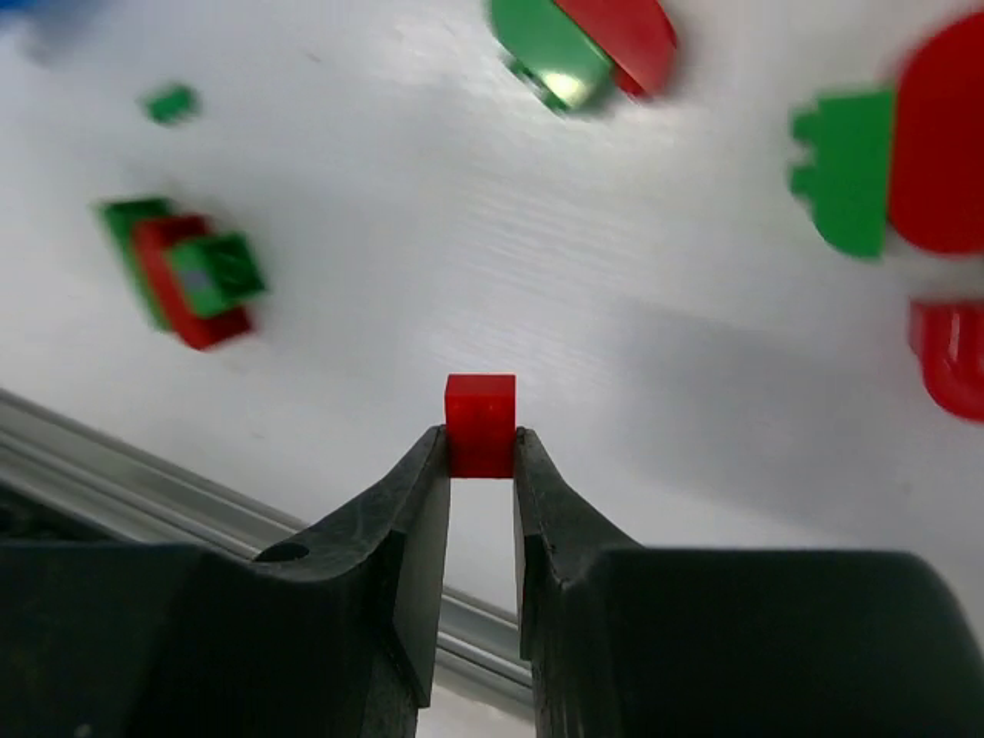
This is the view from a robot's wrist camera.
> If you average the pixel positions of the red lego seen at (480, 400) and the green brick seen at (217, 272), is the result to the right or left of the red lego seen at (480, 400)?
left
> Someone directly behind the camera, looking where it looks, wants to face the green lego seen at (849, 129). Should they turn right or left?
right
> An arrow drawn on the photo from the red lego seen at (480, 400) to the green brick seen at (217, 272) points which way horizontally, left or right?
left
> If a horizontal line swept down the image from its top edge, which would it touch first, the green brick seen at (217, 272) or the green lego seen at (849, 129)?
the green lego
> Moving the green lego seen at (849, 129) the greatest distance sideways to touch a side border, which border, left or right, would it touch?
left
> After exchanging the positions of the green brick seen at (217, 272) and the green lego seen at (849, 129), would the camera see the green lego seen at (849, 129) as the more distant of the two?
yes
